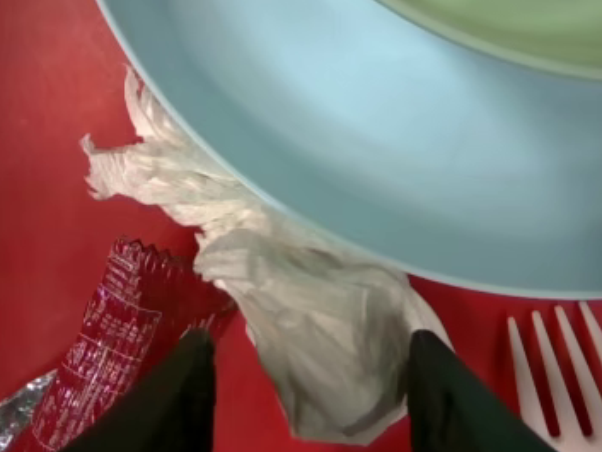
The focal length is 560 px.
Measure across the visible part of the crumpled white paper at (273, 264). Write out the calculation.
Actual size ≈ 8.7 cm
Endpoints: (125, 87), (401, 417)
Size in pixels = √((401 - 125)² + (417 - 87)²) = 430 px
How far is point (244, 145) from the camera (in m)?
0.108
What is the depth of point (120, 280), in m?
0.110
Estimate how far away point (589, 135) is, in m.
0.111
